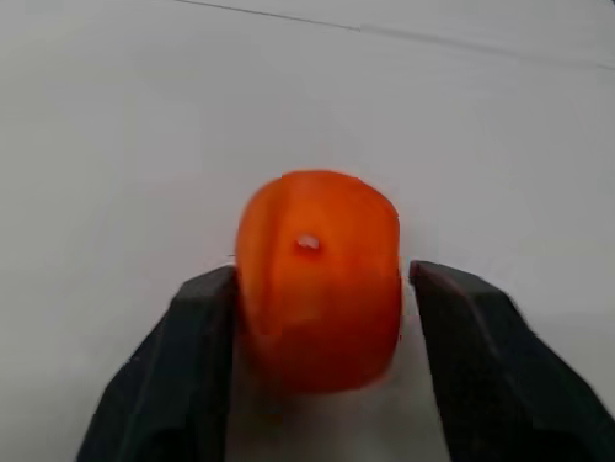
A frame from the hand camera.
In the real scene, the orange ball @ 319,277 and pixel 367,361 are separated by 1.8 centimeters, point to point.
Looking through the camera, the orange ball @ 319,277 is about 8.7 centimeters away.
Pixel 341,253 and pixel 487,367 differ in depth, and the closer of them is pixel 487,367.
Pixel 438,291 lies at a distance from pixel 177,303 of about 4.5 centimeters.
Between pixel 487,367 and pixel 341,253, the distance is 3.2 centimeters.
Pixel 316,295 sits 8.6 centimeters from the camera.
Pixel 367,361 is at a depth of 8.9 centimeters.
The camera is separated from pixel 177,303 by 7.5 centimeters.
